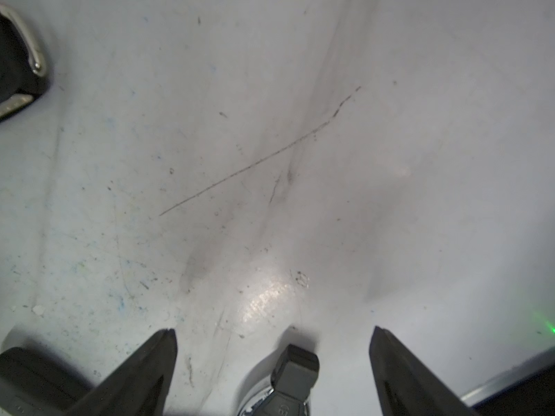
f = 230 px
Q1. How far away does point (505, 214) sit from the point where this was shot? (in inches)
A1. The camera is 4 inches from point (505, 214).

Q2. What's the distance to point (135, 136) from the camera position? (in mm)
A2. Its depth is about 99 millimetres.

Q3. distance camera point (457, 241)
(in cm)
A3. It's roughly 10 centimetres from the lens.

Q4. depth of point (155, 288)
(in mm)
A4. It's about 118 millimetres away.

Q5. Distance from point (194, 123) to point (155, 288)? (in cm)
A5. Approximately 8 centimetres.

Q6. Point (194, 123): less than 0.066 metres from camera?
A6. Nope

